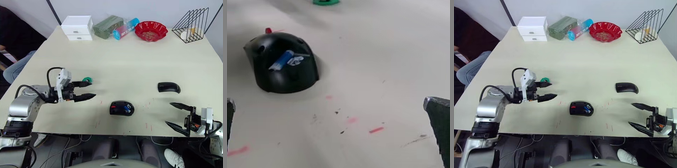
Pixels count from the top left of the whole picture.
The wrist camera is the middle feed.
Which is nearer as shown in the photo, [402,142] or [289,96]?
[402,142]

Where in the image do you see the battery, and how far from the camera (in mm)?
[282, 60], 245 mm

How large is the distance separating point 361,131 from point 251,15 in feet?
1.014

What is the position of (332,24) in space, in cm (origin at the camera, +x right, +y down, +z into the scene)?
(-0.9, -8.2, 39.0)

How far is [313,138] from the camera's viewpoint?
0.638ft

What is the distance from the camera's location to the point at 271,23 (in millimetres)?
391

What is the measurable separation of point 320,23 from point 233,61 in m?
0.146

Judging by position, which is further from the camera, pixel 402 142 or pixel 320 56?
pixel 320 56

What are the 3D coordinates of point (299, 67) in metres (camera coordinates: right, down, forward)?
(-0.034, -0.015, 0.243)

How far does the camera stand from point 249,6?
0.471 metres

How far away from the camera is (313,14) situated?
0.429m

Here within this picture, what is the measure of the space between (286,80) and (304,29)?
0.151 meters

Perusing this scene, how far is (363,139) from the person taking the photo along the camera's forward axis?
194mm

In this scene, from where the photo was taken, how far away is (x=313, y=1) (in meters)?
0.486

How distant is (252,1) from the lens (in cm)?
50.5

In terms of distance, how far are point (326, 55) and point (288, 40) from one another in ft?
0.183

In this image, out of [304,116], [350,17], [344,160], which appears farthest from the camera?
[350,17]

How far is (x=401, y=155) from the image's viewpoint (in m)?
0.182
